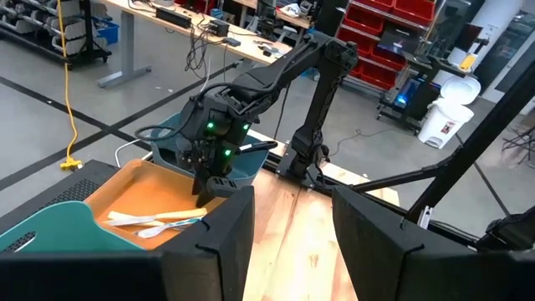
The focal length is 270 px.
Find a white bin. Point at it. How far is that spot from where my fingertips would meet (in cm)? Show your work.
Where the fingertips would meet: at (294, 200), depth ≈ 11.0 cm
White bin: at (450, 114), depth ≈ 341.3 cm
Ahead = object depth - fingertip depth = 341.3 - 11.0 = 330.3 cm
Right of the fingertips ≈ 228.6 cm
Down from the fingertips ≈ -51.3 cm
Distance = √(ahead² + right² + down²) = √(330.3² + 228.6² + (-51.3)²) = 405.0 cm
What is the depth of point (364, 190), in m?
0.788
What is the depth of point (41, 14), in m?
2.462
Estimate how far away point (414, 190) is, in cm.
257.0
